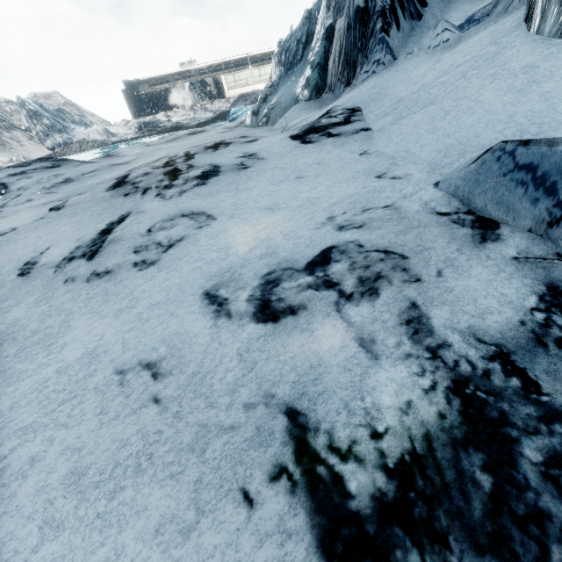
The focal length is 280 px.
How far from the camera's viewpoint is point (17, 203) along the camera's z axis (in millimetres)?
7387

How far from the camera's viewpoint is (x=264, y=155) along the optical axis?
567cm

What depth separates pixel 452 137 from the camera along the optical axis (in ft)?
12.0

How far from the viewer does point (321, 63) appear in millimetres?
10078

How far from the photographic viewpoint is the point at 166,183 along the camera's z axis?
5.04m

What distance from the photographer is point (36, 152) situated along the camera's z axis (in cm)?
2698

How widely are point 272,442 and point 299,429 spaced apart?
0.42 feet

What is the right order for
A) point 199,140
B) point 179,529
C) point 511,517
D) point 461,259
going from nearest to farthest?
point 511,517
point 179,529
point 461,259
point 199,140

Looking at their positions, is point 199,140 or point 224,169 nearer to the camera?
point 224,169

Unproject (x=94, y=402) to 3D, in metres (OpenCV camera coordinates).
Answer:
(-1.09, 0.71, 1.65)

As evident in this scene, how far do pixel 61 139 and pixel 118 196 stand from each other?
31.9 metres

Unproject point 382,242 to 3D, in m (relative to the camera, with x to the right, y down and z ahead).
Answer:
(0.81, -0.31, 2.25)

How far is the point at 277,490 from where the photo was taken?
1113 millimetres

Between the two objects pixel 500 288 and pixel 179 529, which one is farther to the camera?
pixel 500 288

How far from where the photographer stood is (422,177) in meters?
3.20

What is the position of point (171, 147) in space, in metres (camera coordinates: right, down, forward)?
(-4.73, -5.75, 12.15)

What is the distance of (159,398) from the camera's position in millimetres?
1571

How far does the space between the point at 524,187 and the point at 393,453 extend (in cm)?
232

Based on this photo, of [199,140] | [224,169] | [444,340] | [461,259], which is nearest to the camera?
[444,340]

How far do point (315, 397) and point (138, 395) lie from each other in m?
1.03

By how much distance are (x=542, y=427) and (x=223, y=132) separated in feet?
49.6

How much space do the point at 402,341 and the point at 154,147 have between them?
15689 millimetres
